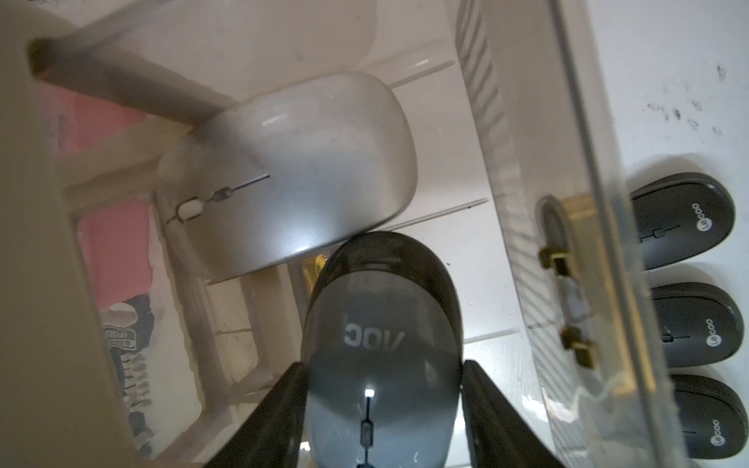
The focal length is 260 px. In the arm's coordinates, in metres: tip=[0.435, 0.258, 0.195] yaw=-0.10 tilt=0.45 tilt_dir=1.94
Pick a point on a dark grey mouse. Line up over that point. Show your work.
Dark grey mouse: pixel (382, 348)
Going straight down, the gripper lands at: (379, 380)
Error right in the image ≈ 0.003 m
Error up in the image ≈ 0.015 m
Image right, in the arm's axes = (cos(yaw), sin(yaw)) = (cos(-0.10), sin(-0.10)) = (0.995, -0.100)
Image up, in the arm's axes = (-sin(yaw), cos(yaw)) = (0.100, 0.995)
Move = error right * image right + error up * image up = 0.003 * (0.995, -0.100) + 0.015 * (0.100, 0.995) = (0.004, 0.015) m
Goal = tip + move = (0.435, 0.258) + (0.004, 0.015) = (0.439, 0.273) m
Length of the move = sqrt(0.004^2 + 0.015^2) = 0.016 m
Lined up before moving (within 0.02 m)? 0.016 < 0.02, so yes
